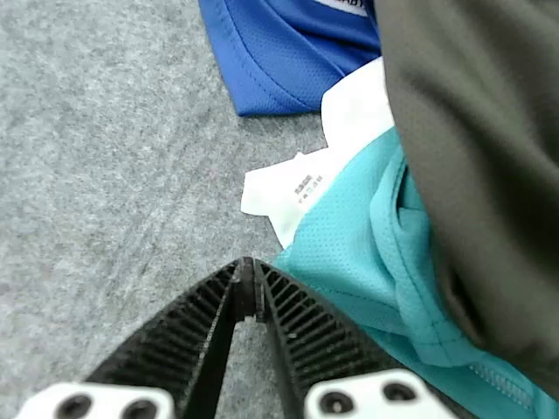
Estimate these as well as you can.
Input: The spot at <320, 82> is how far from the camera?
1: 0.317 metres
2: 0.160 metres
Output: 2
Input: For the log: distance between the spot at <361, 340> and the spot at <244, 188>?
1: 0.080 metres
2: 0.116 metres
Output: 1
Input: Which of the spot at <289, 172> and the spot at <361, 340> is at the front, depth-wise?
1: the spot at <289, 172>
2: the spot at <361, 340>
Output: 2
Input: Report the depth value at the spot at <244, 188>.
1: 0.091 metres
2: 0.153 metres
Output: 2
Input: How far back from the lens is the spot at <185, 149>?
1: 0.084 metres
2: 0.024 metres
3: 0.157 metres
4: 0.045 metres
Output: 3
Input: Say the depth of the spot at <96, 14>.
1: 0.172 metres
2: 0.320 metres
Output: 1
